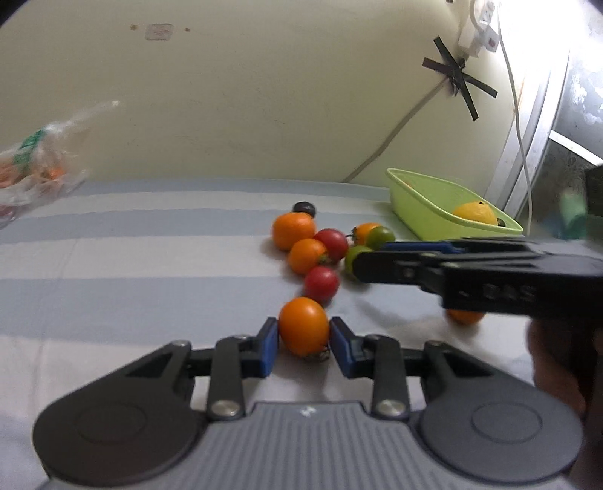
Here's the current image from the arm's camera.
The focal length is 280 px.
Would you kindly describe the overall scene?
A gripper is closing on a small round orange item on a striped tabletop, with more small round items in various colours behind it. A bowl and a plastic bag sit further back near a pale wall, and another black gripper reaches in from the right.
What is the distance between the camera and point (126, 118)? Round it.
About 29 centimeters
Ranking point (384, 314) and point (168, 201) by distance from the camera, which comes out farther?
Point (168, 201)
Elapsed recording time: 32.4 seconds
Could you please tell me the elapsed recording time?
The elapsed recording time is 32.4 seconds.
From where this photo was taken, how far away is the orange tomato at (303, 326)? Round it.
About 13 centimeters
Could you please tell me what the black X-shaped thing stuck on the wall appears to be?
Crossed strips of black tape
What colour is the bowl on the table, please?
The bowl is light green.
